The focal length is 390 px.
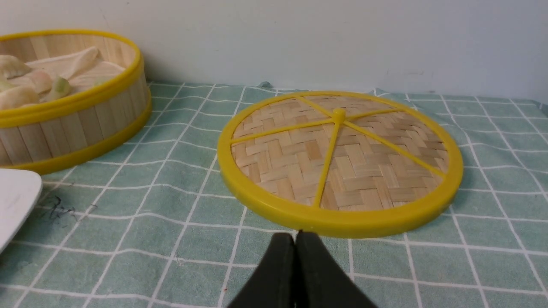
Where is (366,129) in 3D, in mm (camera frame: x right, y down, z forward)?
(90, -33, 417)

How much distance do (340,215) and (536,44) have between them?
1.280ft

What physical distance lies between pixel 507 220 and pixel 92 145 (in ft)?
1.378

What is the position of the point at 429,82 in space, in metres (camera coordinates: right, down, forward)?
(0.209, -0.112, 0.556)

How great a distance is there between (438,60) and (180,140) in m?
0.362

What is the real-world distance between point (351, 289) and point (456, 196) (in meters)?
0.335

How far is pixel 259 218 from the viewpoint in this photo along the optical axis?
1.154ft

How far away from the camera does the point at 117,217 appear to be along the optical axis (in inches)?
13.91

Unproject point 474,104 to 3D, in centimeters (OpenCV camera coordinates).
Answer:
(26.4, -7.8, 53.7)

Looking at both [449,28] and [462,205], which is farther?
[449,28]

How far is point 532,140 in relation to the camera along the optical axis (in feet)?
1.527

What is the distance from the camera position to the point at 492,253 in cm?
32.2

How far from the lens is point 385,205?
0.340 m

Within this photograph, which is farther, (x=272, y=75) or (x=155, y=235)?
(x=272, y=75)

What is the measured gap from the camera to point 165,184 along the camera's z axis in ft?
1.276

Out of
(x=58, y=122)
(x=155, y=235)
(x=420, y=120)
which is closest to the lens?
(x=155, y=235)

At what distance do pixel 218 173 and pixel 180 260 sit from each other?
0.381 feet

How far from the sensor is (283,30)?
20.84 inches

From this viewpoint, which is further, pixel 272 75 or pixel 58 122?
pixel 272 75

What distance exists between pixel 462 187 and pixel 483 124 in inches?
5.83

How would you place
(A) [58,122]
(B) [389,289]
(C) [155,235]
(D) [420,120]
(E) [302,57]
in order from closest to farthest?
(B) [389,289] < (C) [155,235] < (A) [58,122] < (D) [420,120] < (E) [302,57]

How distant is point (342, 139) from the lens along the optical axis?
400 millimetres

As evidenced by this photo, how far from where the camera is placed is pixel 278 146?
40.4cm
